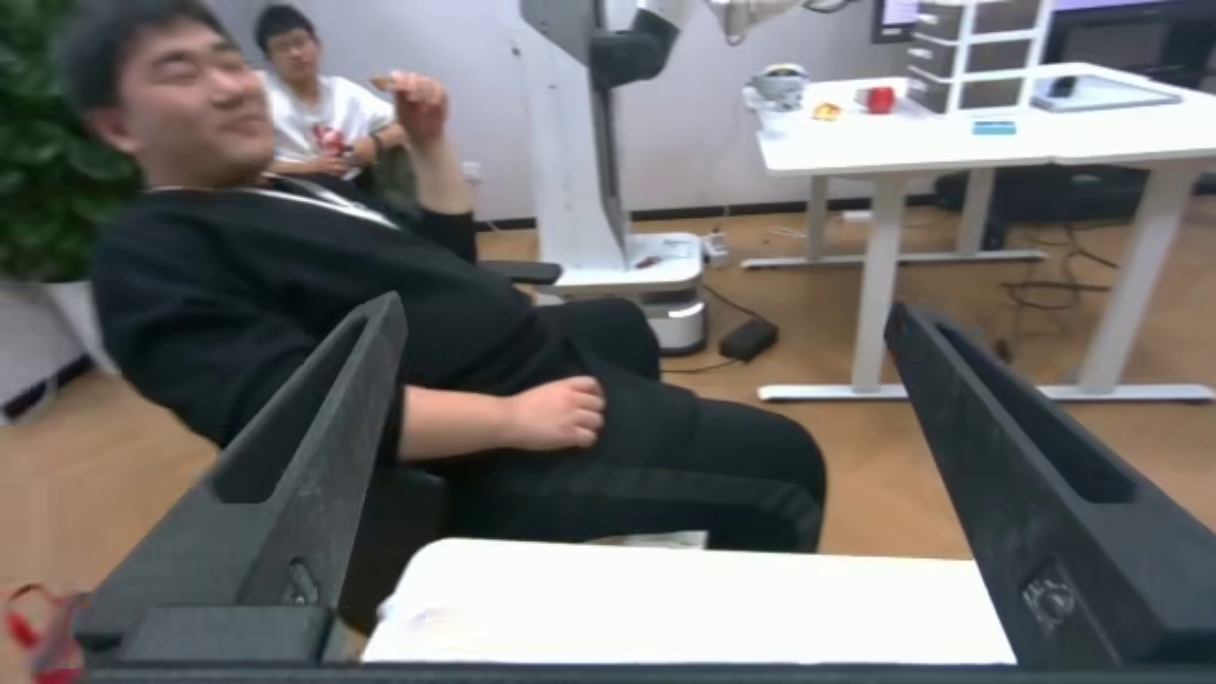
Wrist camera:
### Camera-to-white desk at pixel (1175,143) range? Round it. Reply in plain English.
Relative to the camera, the white desk at pixel (1175,143) sits at a depth of 128 cm.

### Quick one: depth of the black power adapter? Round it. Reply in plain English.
The black power adapter lies at roughly 207 cm from the camera.

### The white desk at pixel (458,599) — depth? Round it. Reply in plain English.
The distance from the camera to the white desk at pixel (458,599) comes out to 48 cm.

